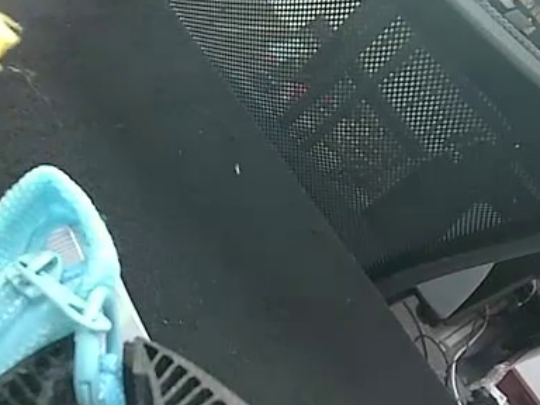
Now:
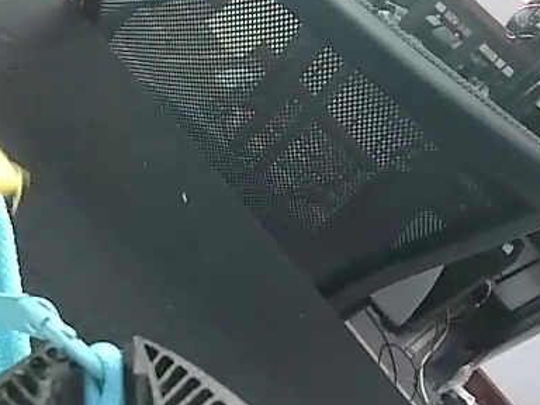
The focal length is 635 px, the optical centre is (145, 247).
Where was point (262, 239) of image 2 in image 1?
[312, 219]
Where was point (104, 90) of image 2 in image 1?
[161, 53]
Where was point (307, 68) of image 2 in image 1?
[370, 42]
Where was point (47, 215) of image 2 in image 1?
[96, 178]
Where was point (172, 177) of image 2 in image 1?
[224, 148]
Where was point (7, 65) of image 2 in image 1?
[65, 20]
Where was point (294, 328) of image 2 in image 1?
[338, 312]
